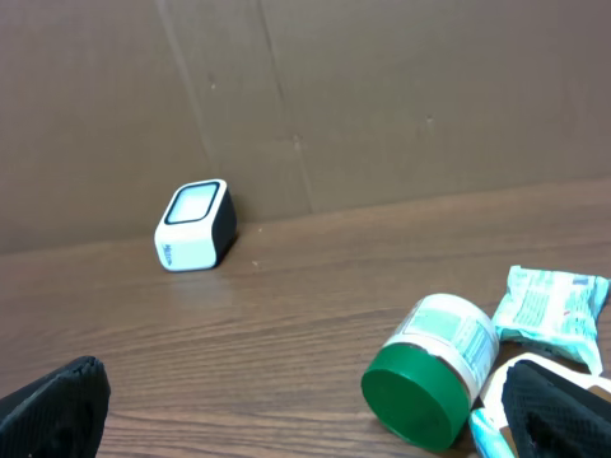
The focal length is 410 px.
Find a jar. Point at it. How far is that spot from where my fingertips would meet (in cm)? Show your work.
Where the fingertips would meet: pixel (308, 379), depth ≈ 9.5 cm
Jar: pixel (430, 367), depth ≈ 24.6 cm
Ahead = object depth - fingertip depth = 24.6 - 9.5 = 15.1 cm
Right of the fingertips ≈ 7.3 cm
Down from the fingertips ≈ 4.9 cm
Straight-line distance = sqrt(ahead^2 + right^2 + down^2) = sqrt(15.1^2 + 7.3^2 + 4.9^2) = 17.5 cm
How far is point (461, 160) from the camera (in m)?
0.58
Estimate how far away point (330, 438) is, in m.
0.29
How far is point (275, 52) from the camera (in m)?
0.56
